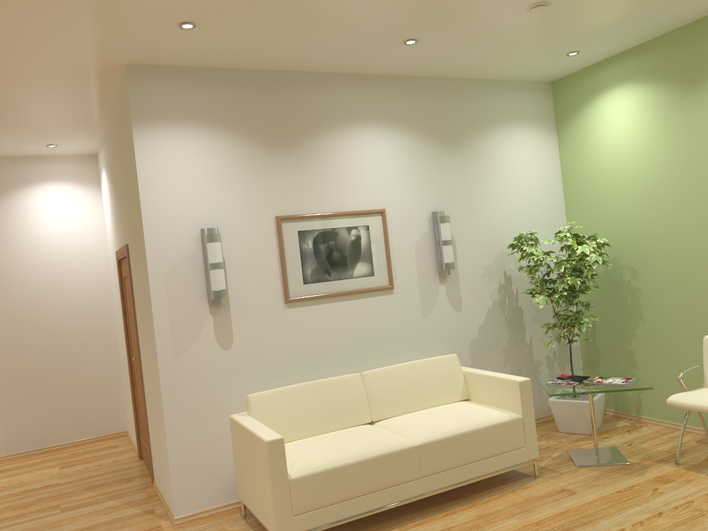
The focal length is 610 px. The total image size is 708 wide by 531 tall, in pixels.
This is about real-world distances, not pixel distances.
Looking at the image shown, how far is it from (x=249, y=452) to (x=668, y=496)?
2.77 metres

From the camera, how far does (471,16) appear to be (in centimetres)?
424

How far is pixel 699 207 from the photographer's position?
4.96 metres

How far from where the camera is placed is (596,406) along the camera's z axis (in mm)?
5431

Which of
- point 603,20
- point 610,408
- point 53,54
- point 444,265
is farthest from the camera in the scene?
point 610,408

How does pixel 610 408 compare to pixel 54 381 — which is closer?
pixel 610 408

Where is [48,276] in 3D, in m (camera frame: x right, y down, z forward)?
(-3.49, 0.13, 7.01)

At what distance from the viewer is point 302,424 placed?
4.46 meters

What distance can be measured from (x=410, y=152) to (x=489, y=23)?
53.6 inches

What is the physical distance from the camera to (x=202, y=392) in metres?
4.56

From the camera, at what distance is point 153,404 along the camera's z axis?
488cm

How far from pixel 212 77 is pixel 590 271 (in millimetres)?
3571

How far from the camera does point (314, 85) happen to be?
5.06 m

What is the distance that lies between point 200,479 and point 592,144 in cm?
456

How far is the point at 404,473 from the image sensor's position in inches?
161

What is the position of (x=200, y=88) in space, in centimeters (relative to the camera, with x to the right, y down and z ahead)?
(-117, -135, 465)

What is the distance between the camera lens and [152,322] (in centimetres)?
448

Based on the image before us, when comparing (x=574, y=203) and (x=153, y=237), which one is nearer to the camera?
(x=153, y=237)

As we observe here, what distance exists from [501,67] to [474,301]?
213 centimetres

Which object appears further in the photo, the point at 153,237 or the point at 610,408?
the point at 610,408

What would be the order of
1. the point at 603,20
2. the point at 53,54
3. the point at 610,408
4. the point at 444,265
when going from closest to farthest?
1. the point at 53,54
2. the point at 603,20
3. the point at 444,265
4. the point at 610,408

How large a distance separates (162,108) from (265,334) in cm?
186

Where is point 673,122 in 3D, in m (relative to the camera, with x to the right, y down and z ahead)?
(2.65, -1.19, 5.08)
